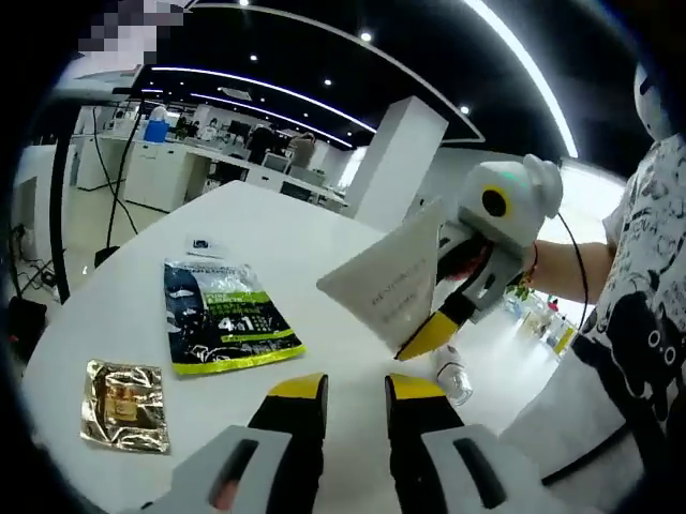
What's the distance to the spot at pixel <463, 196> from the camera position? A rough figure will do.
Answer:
0.17m
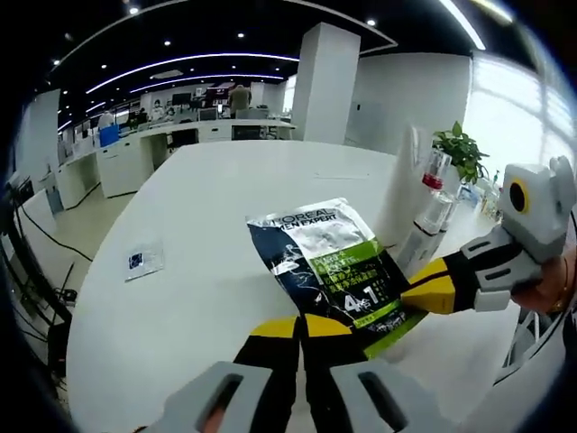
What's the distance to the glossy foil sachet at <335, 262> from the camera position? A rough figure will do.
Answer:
0.15m
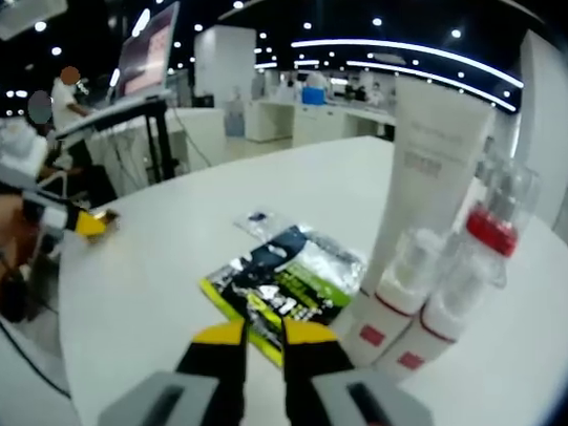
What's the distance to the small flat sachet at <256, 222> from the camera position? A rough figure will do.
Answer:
0.30m
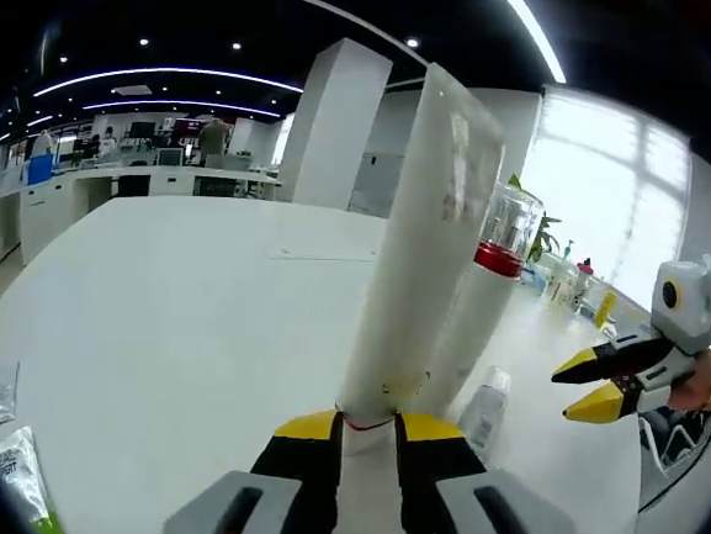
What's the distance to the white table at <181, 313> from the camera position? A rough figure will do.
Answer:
0.20m
